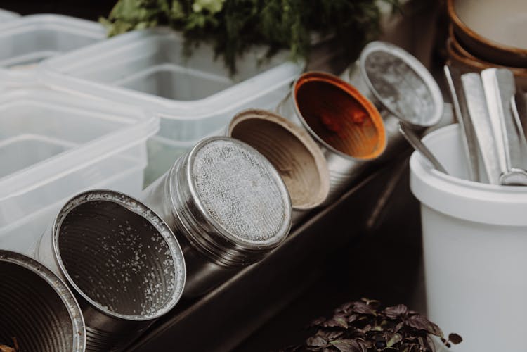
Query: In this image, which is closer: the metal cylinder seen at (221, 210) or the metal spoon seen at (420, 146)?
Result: The metal cylinder
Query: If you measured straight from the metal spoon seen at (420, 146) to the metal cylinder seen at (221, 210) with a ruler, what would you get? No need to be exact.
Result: ~17 cm
